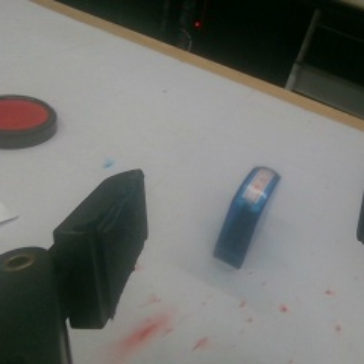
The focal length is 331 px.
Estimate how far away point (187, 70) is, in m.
0.47
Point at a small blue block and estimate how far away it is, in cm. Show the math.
Location: (248, 217)
Endpoints: (224, 261), (265, 168)
Apparent size = √((265 − 224)² + (261 − 168)²) = 102 px
Actual size ≈ 6.8 cm
Depth = focal length × actual size ÷ apparent size = 331 × 6.8 ÷ 102 = 22.1 cm
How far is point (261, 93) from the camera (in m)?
0.47
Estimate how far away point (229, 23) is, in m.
1.79
